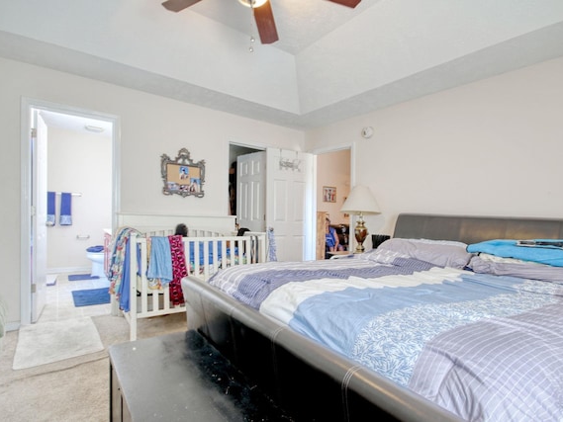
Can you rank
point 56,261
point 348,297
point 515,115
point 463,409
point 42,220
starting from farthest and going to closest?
point 56,261 > point 42,220 > point 515,115 > point 348,297 > point 463,409

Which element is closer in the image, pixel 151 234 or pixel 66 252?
pixel 151 234

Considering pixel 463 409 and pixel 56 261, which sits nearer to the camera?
pixel 463 409

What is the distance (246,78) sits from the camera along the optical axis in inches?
138

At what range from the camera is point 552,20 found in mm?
2023

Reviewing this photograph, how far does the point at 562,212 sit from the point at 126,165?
4.04m

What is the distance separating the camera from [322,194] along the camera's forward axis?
6144mm

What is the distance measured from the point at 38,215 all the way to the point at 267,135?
2840 mm

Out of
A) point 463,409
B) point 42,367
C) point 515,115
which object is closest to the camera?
point 463,409

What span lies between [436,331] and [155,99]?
3.66 m

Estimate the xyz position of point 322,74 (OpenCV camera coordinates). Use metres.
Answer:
(0.46, -1.54, 3.52)

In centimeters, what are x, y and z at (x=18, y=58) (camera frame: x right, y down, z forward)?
(-235, -136, 287)

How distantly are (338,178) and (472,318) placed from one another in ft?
17.8

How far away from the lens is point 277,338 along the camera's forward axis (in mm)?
1130

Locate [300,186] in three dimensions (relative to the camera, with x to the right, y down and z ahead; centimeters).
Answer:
(29, -38, 478)

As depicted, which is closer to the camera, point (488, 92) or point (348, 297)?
point (348, 297)

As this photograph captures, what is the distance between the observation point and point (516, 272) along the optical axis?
73.6 inches

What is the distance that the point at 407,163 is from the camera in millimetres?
3495

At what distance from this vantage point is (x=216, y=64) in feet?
10.7

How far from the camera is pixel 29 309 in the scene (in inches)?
118

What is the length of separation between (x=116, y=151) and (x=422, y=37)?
3.16 m

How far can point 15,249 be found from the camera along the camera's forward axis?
2954 mm

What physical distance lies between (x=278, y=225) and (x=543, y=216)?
2.98m
